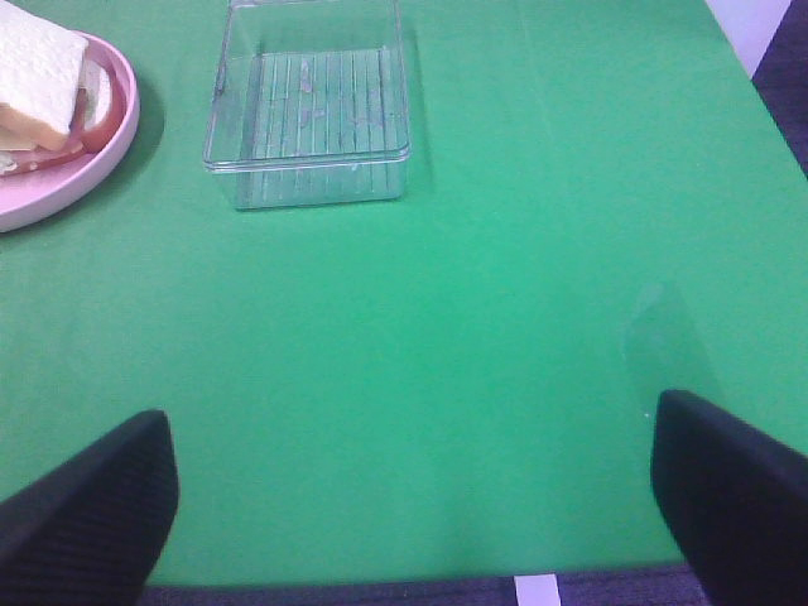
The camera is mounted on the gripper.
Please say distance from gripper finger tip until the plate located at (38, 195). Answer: 15.0 inches.
